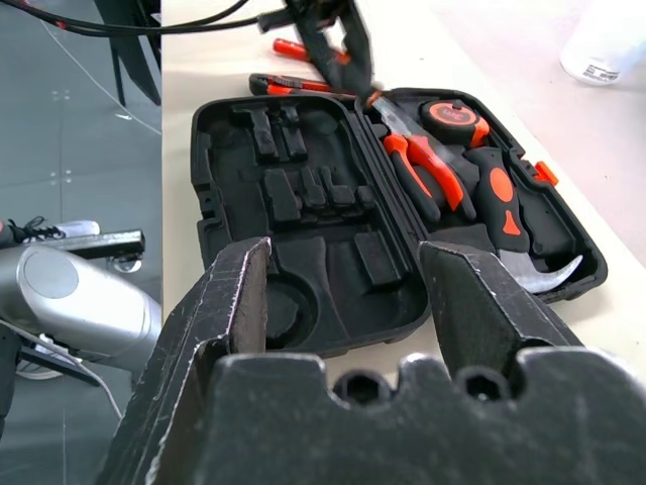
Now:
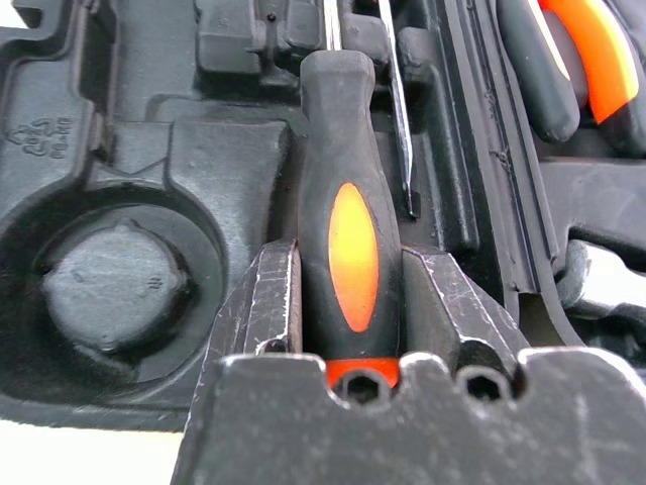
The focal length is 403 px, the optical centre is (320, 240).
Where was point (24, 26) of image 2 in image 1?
[204, 218]
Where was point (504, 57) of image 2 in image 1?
[402, 191]
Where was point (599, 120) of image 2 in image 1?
[453, 209]
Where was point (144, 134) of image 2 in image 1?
hidden
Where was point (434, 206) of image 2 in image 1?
[390, 259]
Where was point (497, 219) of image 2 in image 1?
[416, 258]
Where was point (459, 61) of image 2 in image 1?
[385, 197]
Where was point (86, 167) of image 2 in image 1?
hidden
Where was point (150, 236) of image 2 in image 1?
[279, 292]
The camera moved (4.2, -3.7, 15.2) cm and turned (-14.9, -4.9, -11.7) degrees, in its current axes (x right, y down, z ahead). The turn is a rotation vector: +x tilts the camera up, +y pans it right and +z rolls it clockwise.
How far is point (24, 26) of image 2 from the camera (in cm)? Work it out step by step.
Same point in image 1: (204, 218)
Lens distortion: small
Without the rotation = (204, 218) rotated by (14.9, 4.9, 11.7) degrees = (253, 90)
Shift in x = 253 - 24 = 229 px
Pixels from centre = 253 - 320 = -67 px
Depth = (focal length * move right - pixels from centre * move ahead) / shift = (403 * 4.2 - (-67) * 15.2) / 229 = (1692.6 - (-1018.4)) / 229 = 2711 / 229 = 11.8 cm
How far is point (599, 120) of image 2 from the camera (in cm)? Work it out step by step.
Same point in image 1: (453, 209)
Lens distortion: small
Without the rotation = (453, 209) rotated by (14.9, 4.9, 11.7) degrees = (515, 131)
Shift in x = 515 - 599 = -84 px
Pixels from centre = 515 - 320 = 195 px
Depth = (focal length * move right - pixels from centre * move ahead) / shift = (403 * 4.2 - 195 * 15.2) / (-84) = (1692.6 - 2964) / (-84) = -1271.4 / (-84) = 15.1 cm
